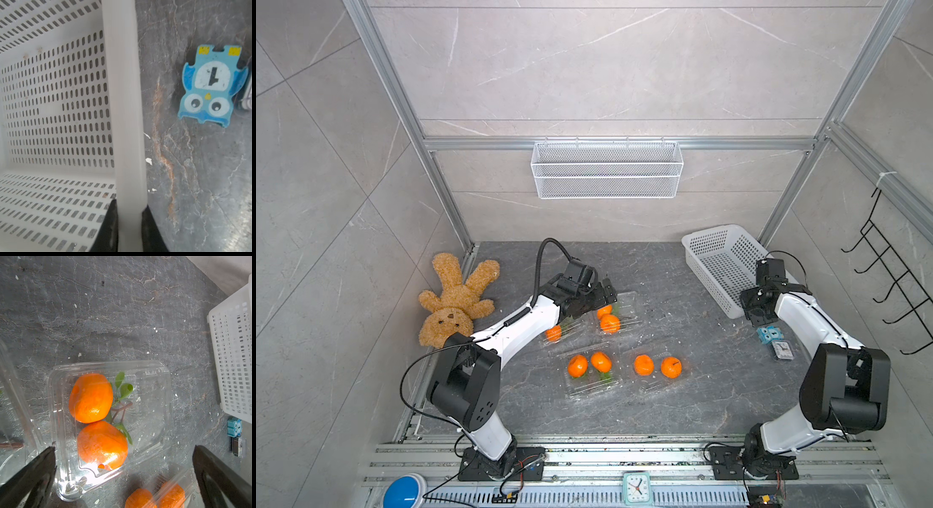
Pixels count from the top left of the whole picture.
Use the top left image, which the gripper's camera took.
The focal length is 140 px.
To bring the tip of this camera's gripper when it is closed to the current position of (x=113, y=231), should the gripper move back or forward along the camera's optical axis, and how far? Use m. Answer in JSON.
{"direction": "back", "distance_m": 0.033}

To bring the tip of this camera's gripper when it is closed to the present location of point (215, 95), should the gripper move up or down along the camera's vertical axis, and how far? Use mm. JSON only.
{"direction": "up", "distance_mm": 78}

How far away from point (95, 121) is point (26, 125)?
13.9cm

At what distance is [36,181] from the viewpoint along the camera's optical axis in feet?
0.685

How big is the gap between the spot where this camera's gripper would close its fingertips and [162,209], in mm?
120

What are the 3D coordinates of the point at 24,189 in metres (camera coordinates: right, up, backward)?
(-0.135, -0.079, -0.194)

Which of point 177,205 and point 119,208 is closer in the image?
point 119,208

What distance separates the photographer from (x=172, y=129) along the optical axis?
0.560 feet

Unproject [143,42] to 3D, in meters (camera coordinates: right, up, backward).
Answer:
(0.022, 0.093, -0.169)

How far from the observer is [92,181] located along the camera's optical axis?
188mm

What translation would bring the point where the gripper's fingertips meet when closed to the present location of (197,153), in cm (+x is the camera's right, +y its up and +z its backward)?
(8.0, 2.1, -6.9)

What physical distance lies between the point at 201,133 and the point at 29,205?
208 millimetres

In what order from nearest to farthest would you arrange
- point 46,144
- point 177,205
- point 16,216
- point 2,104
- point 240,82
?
point 240,82 → point 16,216 → point 177,205 → point 46,144 → point 2,104

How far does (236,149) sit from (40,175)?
266 millimetres

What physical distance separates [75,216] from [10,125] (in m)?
0.219

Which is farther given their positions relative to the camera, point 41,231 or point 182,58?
point 182,58

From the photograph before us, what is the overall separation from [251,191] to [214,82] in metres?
0.119

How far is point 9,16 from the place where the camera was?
173mm

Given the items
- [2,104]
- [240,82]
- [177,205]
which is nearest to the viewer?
[240,82]

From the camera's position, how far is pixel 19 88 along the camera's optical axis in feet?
0.807

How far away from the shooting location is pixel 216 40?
0.141 m

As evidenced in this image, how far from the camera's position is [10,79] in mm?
250

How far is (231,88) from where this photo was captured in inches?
5.03

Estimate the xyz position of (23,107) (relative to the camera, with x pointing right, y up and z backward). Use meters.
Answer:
(-0.173, 0.030, -0.246)

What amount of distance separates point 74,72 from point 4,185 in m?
0.185

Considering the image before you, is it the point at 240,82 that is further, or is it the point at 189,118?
the point at 189,118

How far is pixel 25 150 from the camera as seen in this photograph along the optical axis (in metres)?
0.251
